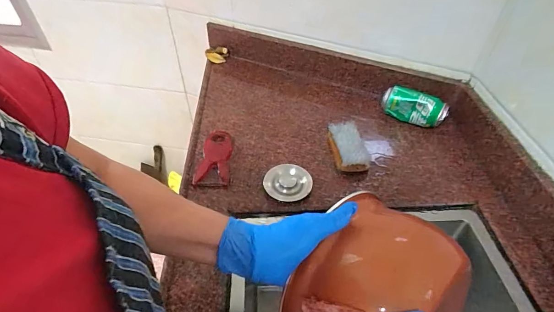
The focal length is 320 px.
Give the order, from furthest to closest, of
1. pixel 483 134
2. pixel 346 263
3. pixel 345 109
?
pixel 345 109
pixel 483 134
pixel 346 263

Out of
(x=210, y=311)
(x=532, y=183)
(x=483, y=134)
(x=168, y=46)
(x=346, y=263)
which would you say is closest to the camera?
(x=346, y=263)

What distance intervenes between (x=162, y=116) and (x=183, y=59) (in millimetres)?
270

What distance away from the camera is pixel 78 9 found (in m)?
1.03

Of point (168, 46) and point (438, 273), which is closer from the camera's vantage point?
point (438, 273)

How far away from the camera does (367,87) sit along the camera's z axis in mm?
781

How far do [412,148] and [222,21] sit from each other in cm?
60.2

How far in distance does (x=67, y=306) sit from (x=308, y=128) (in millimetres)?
589

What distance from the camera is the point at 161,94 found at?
1.18 metres

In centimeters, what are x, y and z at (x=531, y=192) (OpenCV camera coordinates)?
(40.6, 5.7, 51.3)

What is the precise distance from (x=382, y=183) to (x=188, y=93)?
2.651 feet

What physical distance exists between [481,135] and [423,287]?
15.91 inches

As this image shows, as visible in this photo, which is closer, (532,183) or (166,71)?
(532,183)

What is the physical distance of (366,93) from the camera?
787 mm

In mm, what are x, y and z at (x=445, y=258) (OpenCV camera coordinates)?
(184, 111, 349)

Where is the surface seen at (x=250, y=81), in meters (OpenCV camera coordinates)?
(-0.072, -0.198, 0.852)

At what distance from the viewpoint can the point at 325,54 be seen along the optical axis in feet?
2.60

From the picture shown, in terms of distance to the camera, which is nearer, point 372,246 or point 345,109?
point 372,246

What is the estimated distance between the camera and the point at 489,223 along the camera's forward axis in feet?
1.75

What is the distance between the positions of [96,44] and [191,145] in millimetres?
721

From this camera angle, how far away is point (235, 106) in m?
0.75

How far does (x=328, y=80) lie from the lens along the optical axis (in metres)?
0.82

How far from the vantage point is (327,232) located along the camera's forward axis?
357mm
